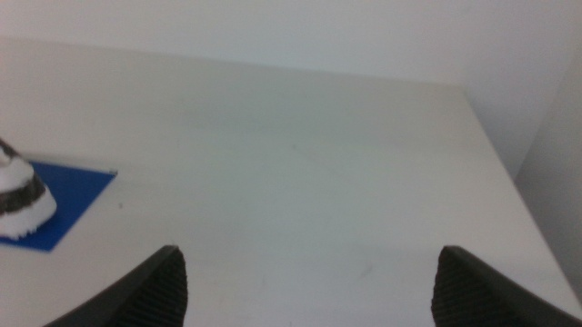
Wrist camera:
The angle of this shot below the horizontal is 35°.
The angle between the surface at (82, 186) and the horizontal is 0°.
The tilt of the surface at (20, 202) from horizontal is 68°.
